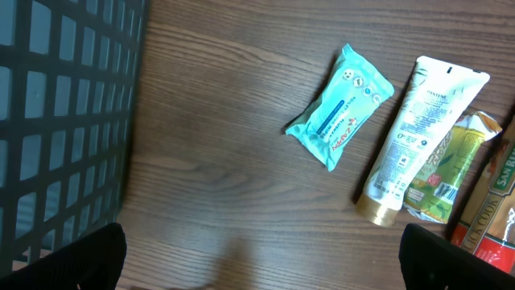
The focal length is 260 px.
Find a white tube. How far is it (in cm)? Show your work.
Location: (446, 84)
Edges: (358, 210), (455, 65)
Apparent size = √((455 − 358)² + (210 − 65)²) = 174 px
Real size ≈ 21.0 cm
Distance = focal length × real size ÷ apparent size = 260 × 21.0 ÷ 174 = 31.4 cm
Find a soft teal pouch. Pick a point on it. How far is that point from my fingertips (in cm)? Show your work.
Where the fingertips would meet: at (256, 238), depth ≈ 9.5 cm
Soft teal pouch: at (324, 128), depth ≈ 31.0 cm
Forward = object depth − fingertip depth = 31.0 − 9.5 = 21.5 cm
Right of the fingertips ≈ 7.9 cm
Down from the fingertips ≈ -5.4 cm
Straight-line distance = √(forward² + right² + down²) = √(21.5² + 7.9² + (-5.4)²) = 23.5 cm
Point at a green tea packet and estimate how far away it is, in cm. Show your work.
Location: (430, 196)
Edges: (419, 218), (482, 112)
Apparent size = √((482 − 419)² + (218 − 112)²) = 123 px
Real size ≈ 14.0 cm
Distance = focal length × real size ÷ apparent size = 260 × 14.0 ÷ 123 = 29.6 cm
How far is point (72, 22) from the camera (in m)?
0.169
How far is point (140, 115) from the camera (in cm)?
33.9
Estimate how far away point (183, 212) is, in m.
0.359
